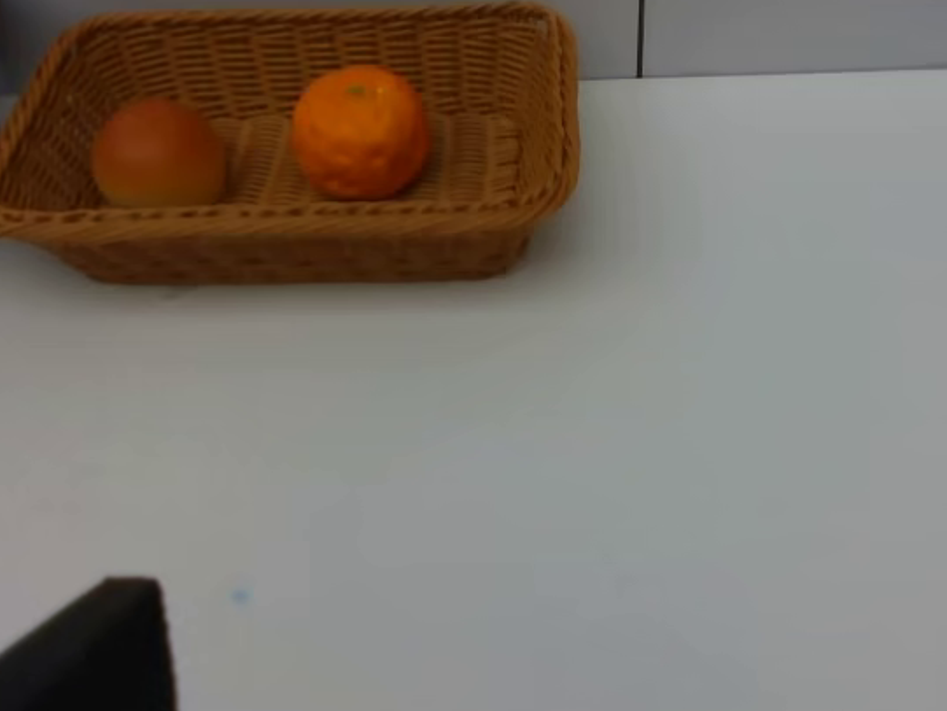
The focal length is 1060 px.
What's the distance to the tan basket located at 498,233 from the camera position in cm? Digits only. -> 49.8
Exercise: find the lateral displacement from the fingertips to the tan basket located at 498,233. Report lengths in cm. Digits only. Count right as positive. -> -1.0
